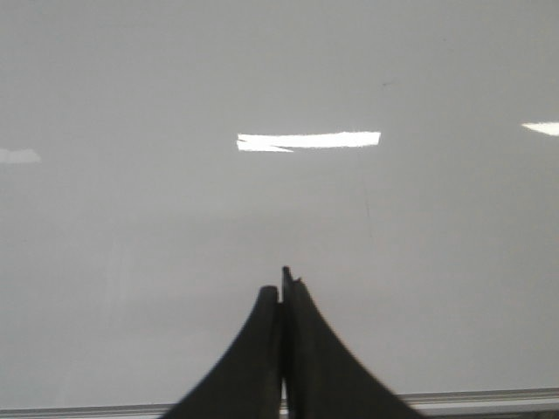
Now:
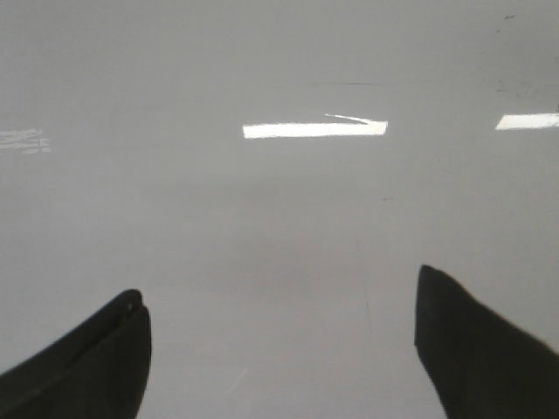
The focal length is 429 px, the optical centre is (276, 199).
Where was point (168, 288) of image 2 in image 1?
[139, 188]
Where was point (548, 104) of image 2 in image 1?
out of view
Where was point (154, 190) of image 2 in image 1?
[123, 76]
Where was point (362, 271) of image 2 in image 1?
[357, 165]
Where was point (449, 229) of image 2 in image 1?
[454, 113]
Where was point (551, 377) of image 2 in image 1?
on the gripper
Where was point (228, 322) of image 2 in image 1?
[208, 226]
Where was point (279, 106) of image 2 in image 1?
out of view
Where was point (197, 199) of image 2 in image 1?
[172, 85]
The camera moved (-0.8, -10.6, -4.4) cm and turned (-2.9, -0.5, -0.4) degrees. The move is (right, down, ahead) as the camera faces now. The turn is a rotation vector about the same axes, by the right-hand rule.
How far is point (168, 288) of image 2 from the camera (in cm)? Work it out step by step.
Match in image 1: (139, 188)
Lens distortion: small
Without the rotation = (139, 188) rotated by (2.9, 0.5, 0.4) degrees = (143, 165)
Shift in y = 165 - 288 = -123 px
Pixels from centre = 165 - 199 = -34 px
Depth = (focal length × move down - pixels from centre × move ahead) / shift = (429 × (-10.6) - (-34) × (-4.4)) / (-123) = (-4547.4 - 149.6) / (-123) = -4697 / (-123) = 38.2 cm
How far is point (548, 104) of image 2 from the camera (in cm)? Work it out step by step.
Match in image 1: out of view, so can't triangulate
Estimated depth ≈ 35.4 cm
